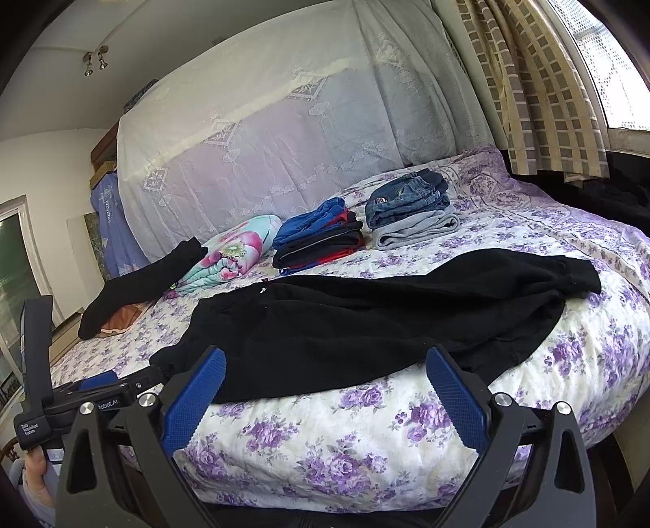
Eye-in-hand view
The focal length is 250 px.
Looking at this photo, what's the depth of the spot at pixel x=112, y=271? 139.4 cm.
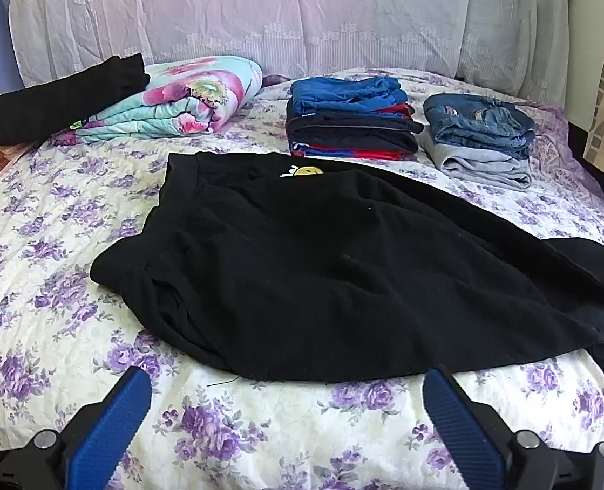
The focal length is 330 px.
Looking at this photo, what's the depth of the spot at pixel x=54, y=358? 18.1 cm.
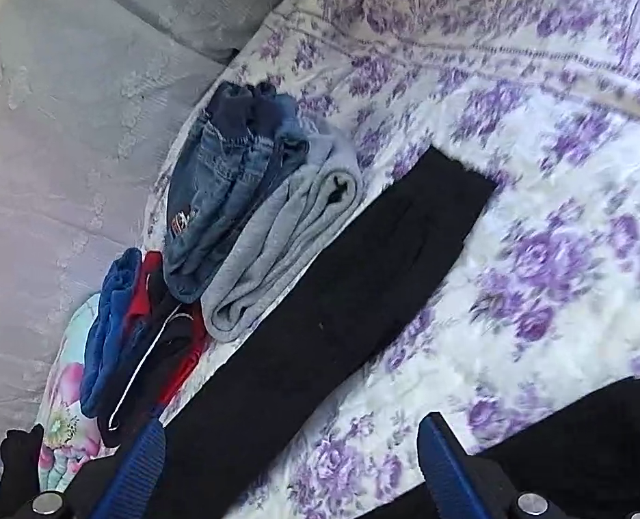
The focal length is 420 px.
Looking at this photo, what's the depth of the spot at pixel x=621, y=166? 17.4 cm.
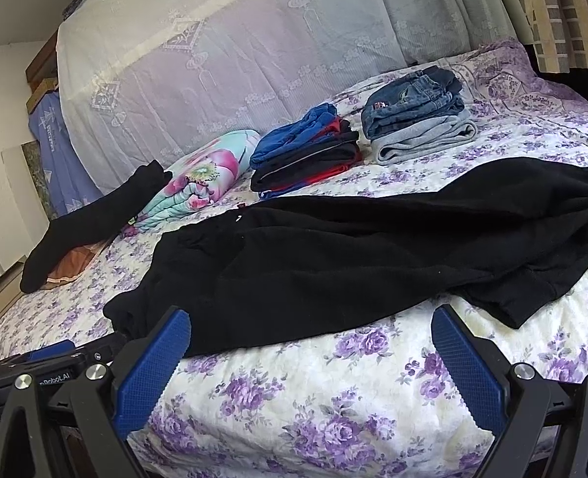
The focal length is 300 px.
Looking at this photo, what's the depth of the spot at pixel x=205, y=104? 105.4 cm.
